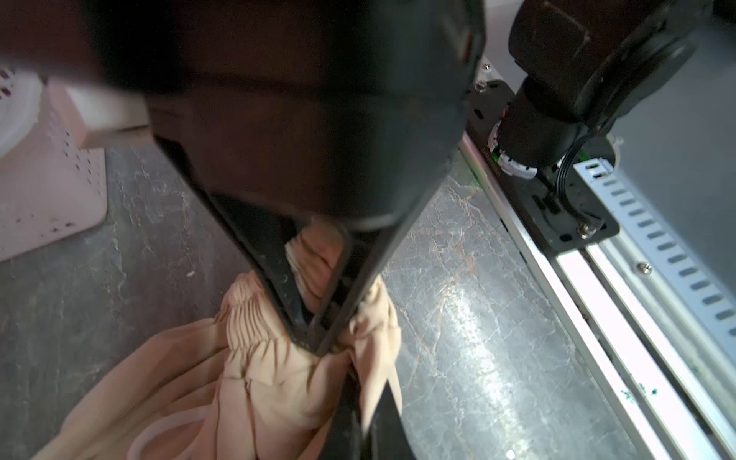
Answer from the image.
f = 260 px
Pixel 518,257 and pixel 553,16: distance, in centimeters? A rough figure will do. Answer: Just about 16 cm.
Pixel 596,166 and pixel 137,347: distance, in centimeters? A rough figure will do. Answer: Just about 43 cm.
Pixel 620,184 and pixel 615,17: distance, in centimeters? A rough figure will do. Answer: Just about 18 cm.
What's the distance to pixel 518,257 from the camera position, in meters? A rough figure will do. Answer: I'd say 0.22 m.
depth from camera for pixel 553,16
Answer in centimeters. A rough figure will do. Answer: It's about 15 cm away.
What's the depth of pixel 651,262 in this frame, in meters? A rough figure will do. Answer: Roughly 0.21 m from the viewpoint.
